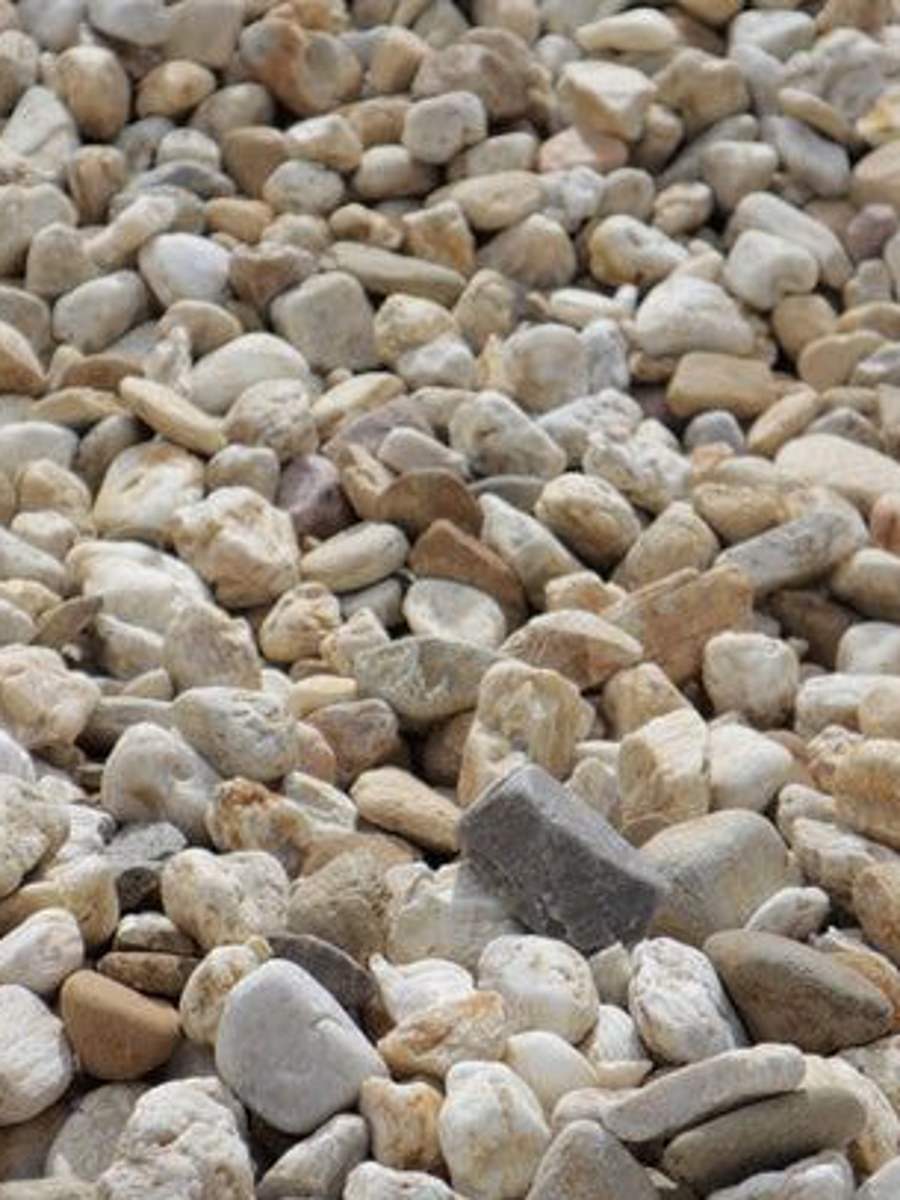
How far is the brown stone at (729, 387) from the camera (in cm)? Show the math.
Endpoints: (666, 385), (779, 389)
Actual span ≈ 3.0 cm
Apparent span = √((779 - 666)² + (389 - 385)²) = 113 px
Focal length ≈ 4600 px
Distance from the camera = focal length × actual span / apparent span = 4600 × 3.0 / 113 = 122.1 cm
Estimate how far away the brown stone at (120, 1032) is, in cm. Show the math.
Endpoints: (63, 1025), (181, 1026)
Actual span ≈ 2.5 cm
Apparent span = √((181 - 63)² + (1026 - 1025)²) = 118 px
Distance from the camera = focal length × actual span / apparent span = 4600 × 2.5 / 118 = 97.5 cm
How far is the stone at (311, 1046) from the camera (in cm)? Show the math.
Endpoints: (238, 982), (347, 1109)
Actual span ≈ 3.5 cm
Apparent span = √((347 - 238)² + (1109 - 982)²) = 167 px
Distance from the camera = focal length × actual span / apparent span = 4600 × 3.5 / 167 = 96.4 cm
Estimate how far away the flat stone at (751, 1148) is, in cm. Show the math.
Endpoints: (664, 1168), (864, 1108)
Actual span ≈ 4.3 cm
Apparent span = √((864 - 664)² + (1168 - 1108)²) = 209 px
Distance from the camera = focal length × actual span / apparent span = 4600 × 4.3 / 209 = 94.6 cm
